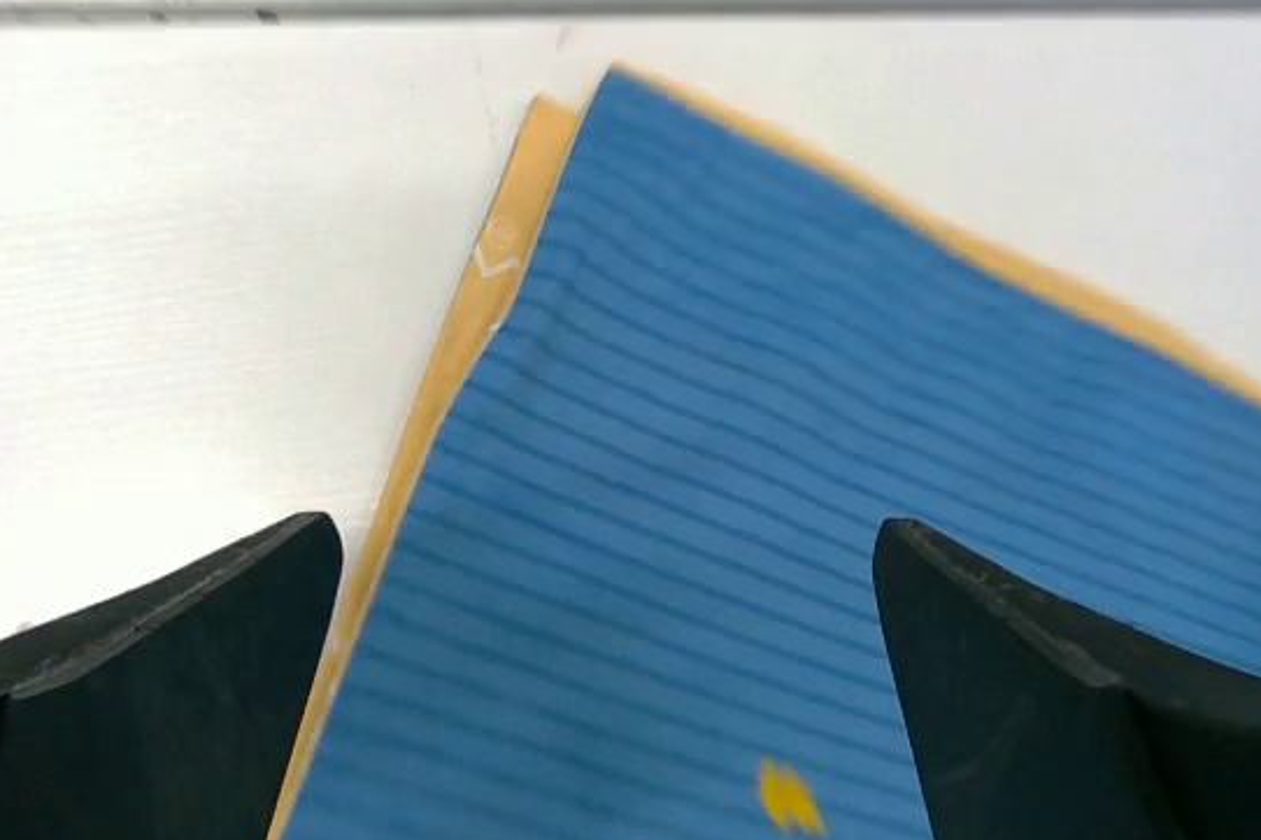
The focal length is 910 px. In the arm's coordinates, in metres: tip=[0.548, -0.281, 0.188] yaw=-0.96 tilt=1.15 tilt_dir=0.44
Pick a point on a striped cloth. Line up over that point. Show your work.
Striped cloth: pixel (738, 371)
Going straight down, the gripper lands at: (449, 592)
Error right in the picture ≈ 0.102 m
Error up in the picture ≈ 0.085 m
Picture right, in the arm's axes = (cos(yaw), sin(yaw)) = (cos(-0.96), sin(-0.96)) = (0.574, -0.819)
Picture up, in the arm's axes = (-sin(yaw), cos(yaw)) = (0.819, 0.574)
Move = error right × picture right + error up × picture up = 0.102 × (0.574, -0.819) + 0.085 × (0.819, 0.574) = (0.128, -0.035) m
New position = tip + move = (0.548, -0.281) + (0.128, -0.035) = (0.676, -0.316) m
Length of the move = √(0.128² + (-0.035)²) = 0.133 m
Lined up before moving (within 0.02 m)? 0.133 ≥ 0.02, so no
